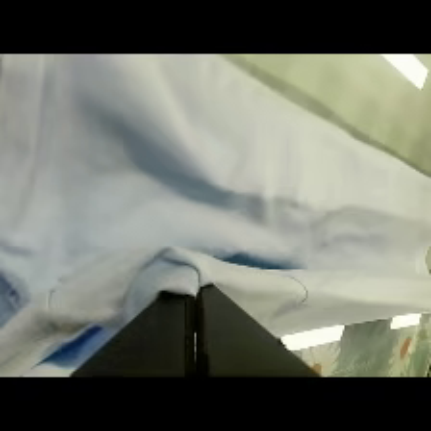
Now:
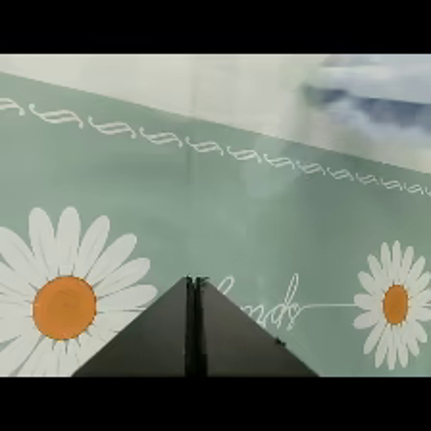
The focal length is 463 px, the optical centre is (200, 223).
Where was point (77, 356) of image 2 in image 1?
out of view
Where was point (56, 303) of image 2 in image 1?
out of view
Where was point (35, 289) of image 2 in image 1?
out of view
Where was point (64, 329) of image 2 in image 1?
out of view
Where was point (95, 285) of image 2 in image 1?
out of view
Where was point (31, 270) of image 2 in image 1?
out of view
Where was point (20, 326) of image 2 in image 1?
out of view
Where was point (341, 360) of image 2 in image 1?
out of view
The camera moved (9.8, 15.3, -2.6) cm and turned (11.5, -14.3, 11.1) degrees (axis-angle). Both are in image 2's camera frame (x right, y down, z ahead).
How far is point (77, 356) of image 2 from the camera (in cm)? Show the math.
In image 1: out of view, so can't triangulate
Estimated depth ~ 27.8 cm
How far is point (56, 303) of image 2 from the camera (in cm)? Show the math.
In image 1: out of view, so can't triangulate
Estimated depth ~ 27.2 cm
